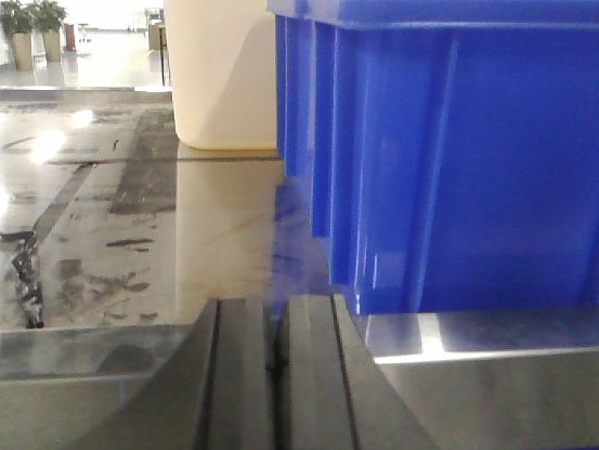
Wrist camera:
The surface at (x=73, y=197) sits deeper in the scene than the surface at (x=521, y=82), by 21.5 cm.
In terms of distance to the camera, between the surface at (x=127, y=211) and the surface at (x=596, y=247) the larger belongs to the surface at (x=127, y=211).
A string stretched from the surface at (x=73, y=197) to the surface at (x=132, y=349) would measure 26.4 cm.
